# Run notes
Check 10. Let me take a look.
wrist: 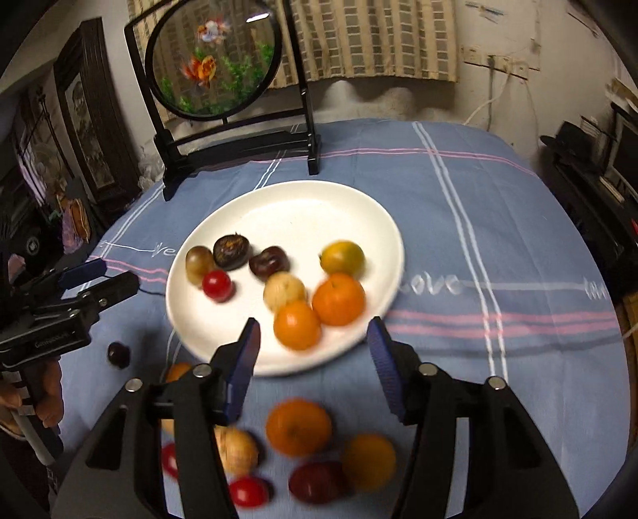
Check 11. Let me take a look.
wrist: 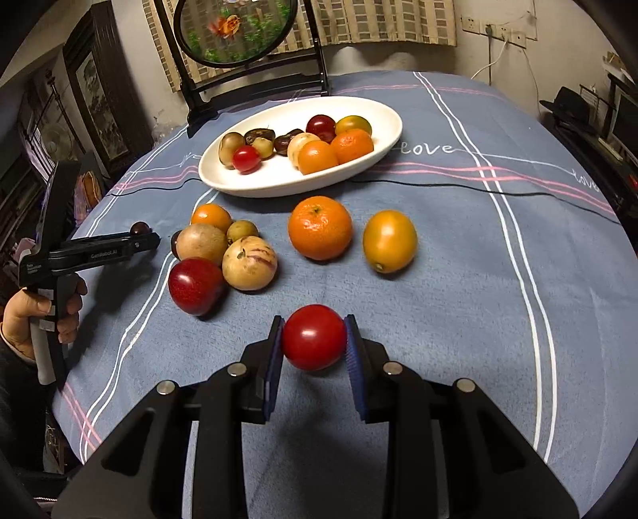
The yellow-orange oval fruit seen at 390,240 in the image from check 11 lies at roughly 138 mm from the camera.
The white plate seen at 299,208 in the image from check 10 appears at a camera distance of 318 mm.
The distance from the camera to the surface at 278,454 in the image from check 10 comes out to 142 mm.
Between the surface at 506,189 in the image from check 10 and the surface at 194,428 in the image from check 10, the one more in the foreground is the surface at 194,428 in the image from check 10.
